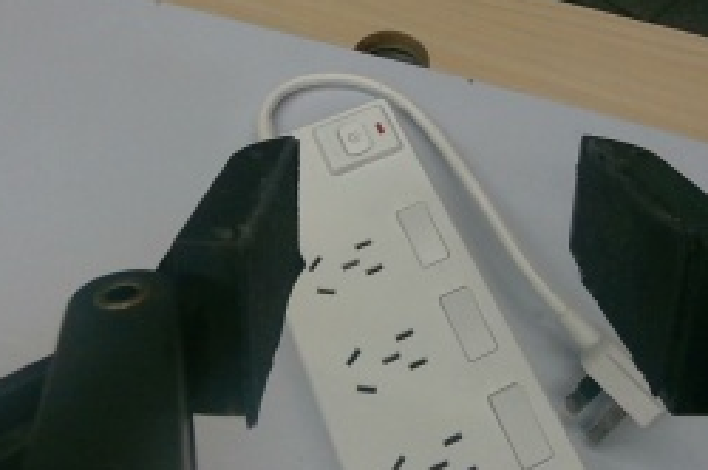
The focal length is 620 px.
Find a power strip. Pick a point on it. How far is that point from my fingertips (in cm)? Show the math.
Where the fingertips would meet: at (430, 182), depth: about 11.2 cm
Power strip: at (426, 335), depth: about 25.7 cm
Forward = object depth - fingertip depth = 25.7 - 11.2 = 14.5 cm
Right of the fingertips: about 1.0 cm
Down from the fingertips: about 7.3 cm
Distance = sqrt(forward^2 + right^2 + down^2) = sqrt(14.5^2 + 1.0^2 + 7.3^2) = 16.3 cm
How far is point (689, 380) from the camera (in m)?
0.073
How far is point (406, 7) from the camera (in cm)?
40.9
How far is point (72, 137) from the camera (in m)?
0.335
